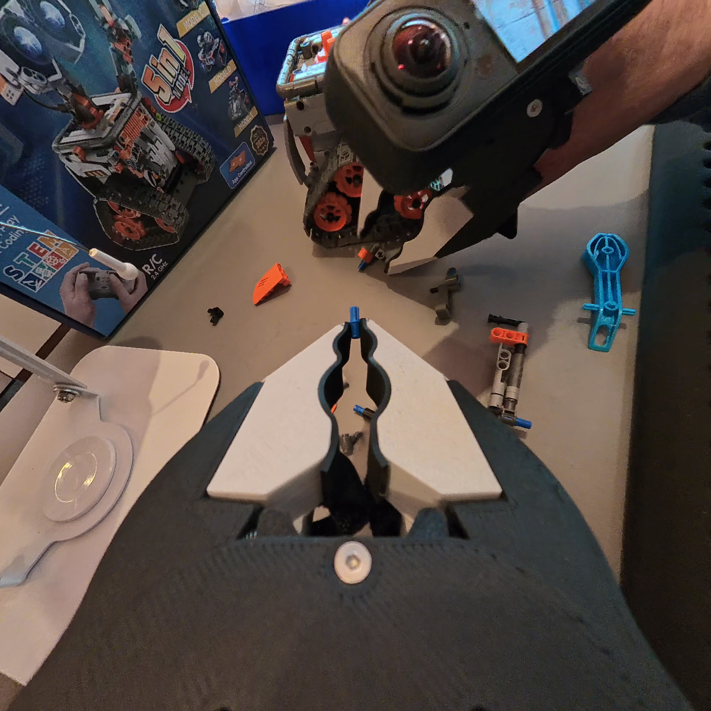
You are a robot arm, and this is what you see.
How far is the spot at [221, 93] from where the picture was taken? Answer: Around 31.8 cm.
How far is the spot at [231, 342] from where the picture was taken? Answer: Around 27.1 cm.
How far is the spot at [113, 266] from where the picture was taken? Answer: Around 17.8 cm.
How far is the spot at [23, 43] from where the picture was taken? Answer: Around 20.4 cm.
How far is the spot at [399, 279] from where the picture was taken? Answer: Around 26.1 cm.
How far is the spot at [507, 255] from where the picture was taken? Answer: Around 24.7 cm.
